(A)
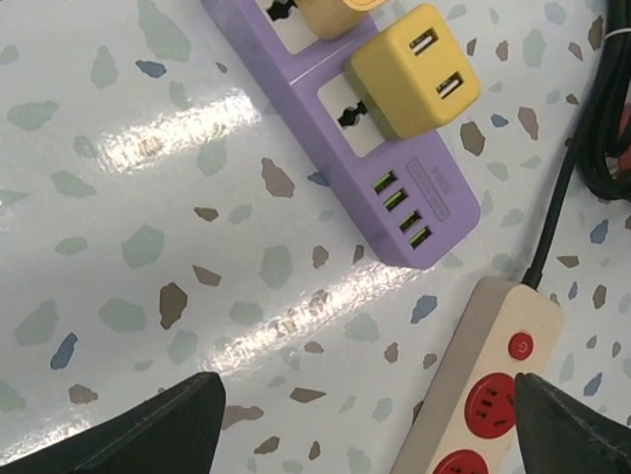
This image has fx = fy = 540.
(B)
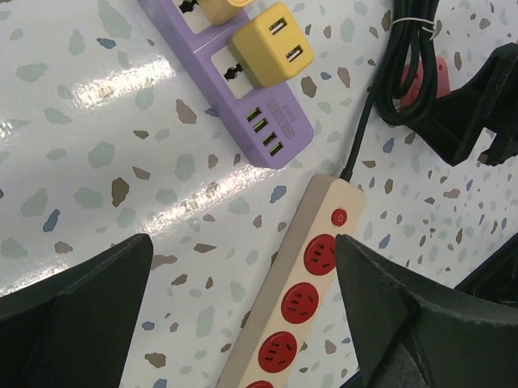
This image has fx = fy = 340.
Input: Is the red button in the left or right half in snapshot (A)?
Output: Right.
